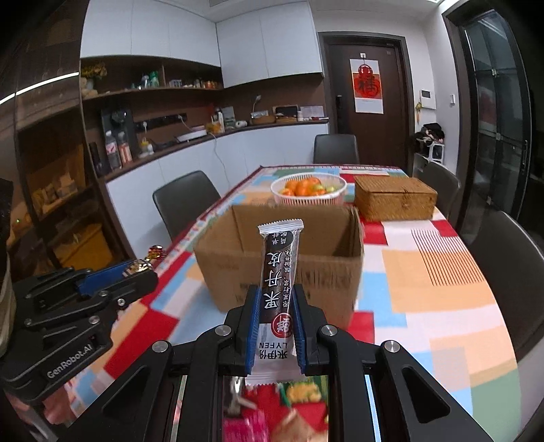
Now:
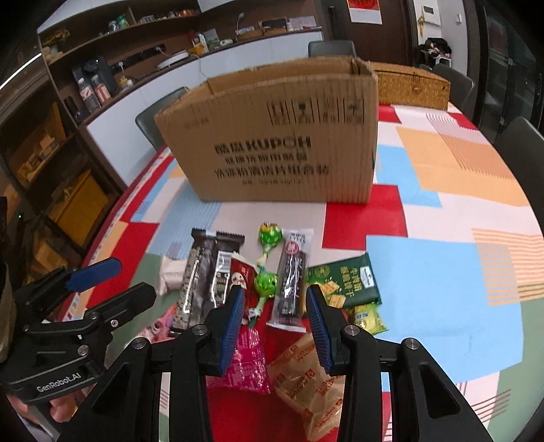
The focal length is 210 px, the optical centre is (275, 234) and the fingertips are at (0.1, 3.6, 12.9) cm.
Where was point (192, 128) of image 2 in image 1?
[225, 268]
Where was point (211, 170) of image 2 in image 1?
[233, 296]
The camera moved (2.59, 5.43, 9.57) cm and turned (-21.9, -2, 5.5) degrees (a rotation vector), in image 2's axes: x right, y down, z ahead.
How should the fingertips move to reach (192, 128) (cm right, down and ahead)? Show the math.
Match in image 1: (225, 268)
Lens distortion: too large to triangulate
Estimated depth ≈ 18.5 cm
Right of the camera ≈ -8.5 cm
Down from the camera ≈ -11.0 cm
Offset = (right, down, depth) - fingertips = (-8.5, -11.0, 18.5) - (0.1, 3.6, 12.9) = (-8.6, -14.6, 5.6) cm
Is that point where the fingertips would close? no
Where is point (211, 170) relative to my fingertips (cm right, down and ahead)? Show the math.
Match in image 1: (233, 296)
Lens distortion: too large to triangulate
Estimated depth ≈ 23.4 cm
Right of the camera ≈ -7.5 cm
Down from the camera ≈ -7.6 cm
Offset = (right, down, depth) - fingertips = (-7.5, -7.6, 23.4) - (0.1, 3.6, 12.9) = (-7.6, -11.2, 10.5) cm
Is that point where the fingertips would close? no
